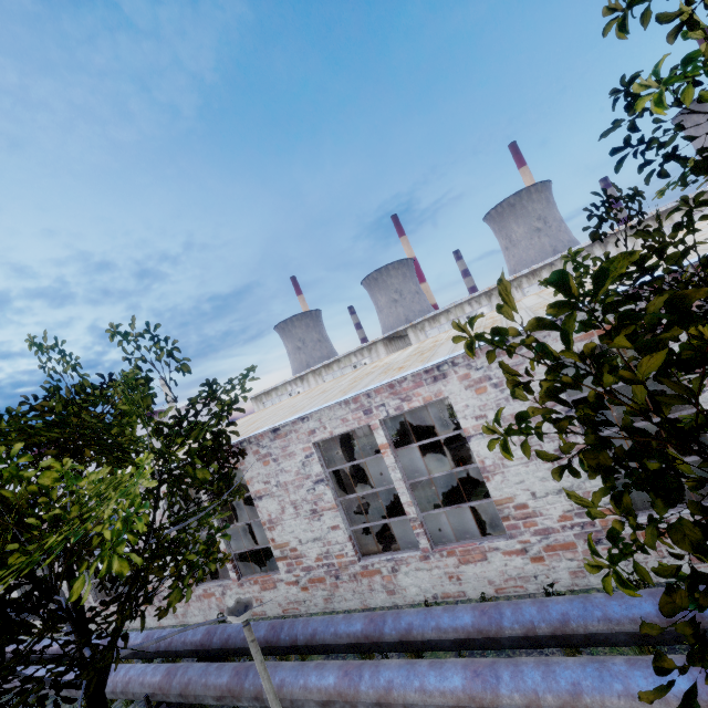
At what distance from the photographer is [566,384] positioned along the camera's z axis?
1377 millimetres

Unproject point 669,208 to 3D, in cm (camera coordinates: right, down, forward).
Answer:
(2026, -933, 2270)

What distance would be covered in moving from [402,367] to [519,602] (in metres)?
5.08

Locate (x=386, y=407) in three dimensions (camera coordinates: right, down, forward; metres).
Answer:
(0.74, 1.22, 8.07)

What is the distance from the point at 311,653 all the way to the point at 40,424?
6.31 meters

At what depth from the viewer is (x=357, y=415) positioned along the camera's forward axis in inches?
331

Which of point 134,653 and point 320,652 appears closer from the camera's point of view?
point 320,652

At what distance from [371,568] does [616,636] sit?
5.30 m

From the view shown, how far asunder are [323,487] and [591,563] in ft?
25.6

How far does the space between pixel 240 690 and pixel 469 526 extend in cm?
693

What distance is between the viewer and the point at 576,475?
177 cm

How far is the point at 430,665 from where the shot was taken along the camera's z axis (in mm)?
4883

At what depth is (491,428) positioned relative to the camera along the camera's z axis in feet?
6.45

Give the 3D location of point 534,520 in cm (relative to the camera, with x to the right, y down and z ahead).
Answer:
(358, 330, 701)

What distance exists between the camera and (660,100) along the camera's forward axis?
2234 millimetres

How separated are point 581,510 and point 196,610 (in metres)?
11.9

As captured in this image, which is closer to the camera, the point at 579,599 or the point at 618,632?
the point at 618,632

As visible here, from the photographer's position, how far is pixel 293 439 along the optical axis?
9234mm

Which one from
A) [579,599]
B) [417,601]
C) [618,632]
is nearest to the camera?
[618,632]

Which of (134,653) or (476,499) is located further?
(134,653)

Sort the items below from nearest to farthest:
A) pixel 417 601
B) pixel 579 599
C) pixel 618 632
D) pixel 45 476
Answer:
1. pixel 45 476
2. pixel 618 632
3. pixel 579 599
4. pixel 417 601

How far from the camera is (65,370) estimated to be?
5.18 metres

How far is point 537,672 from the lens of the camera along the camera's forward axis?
422 centimetres
